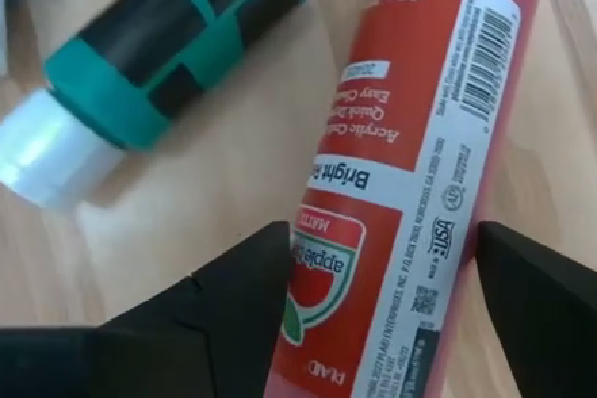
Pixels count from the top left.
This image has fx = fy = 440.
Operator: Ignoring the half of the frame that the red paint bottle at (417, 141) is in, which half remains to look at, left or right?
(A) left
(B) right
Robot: A
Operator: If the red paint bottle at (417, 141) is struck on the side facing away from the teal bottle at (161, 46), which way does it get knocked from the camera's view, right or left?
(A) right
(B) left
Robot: B
